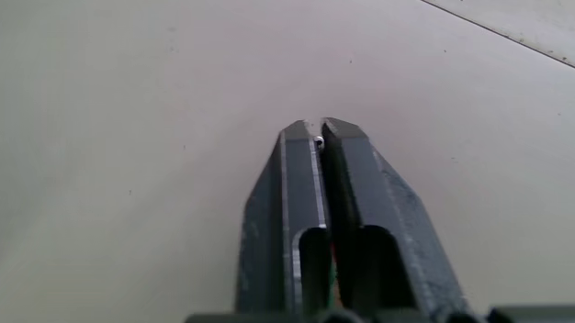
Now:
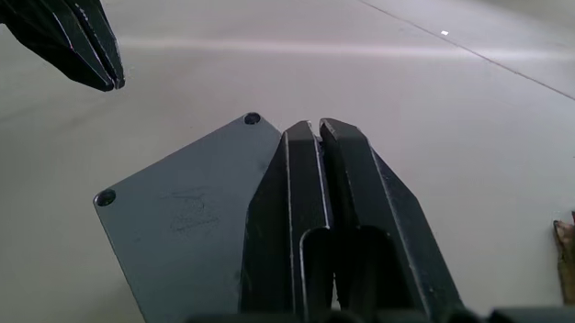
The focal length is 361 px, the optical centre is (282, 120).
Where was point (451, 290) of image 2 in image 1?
on the gripper
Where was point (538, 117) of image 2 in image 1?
[328, 4]
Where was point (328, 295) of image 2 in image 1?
on the gripper
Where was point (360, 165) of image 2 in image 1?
on the gripper
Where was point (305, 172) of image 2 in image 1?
on the gripper
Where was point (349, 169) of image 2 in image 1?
on the gripper
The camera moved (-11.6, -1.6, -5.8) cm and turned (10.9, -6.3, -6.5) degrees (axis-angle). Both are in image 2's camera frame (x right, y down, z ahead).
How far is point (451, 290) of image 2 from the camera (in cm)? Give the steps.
Match in image 1: it moves with the camera, so can't triangulate
Estimated depth ≈ 5.8 cm
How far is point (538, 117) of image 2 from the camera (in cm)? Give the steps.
Match in image 1: (328, 4)
Lens distortion: small
Without the rotation = (328, 4) rotated by (-10.9, 6.3, 6.5) degrees = (375, 82)
Shift in x = 375 − 538 = -163 px
Pixels from centre = 375 − 282 = 93 px
Depth = (focal length × move right − pixels from centre × move ahead) ÷ shift = (361 × (-11.6) − 93 × (-5.8)) ÷ (-163) = (-4187.6 − (-539.4)) ÷ (-163) = -3648.2 ÷ (-163) = 22.4 cm
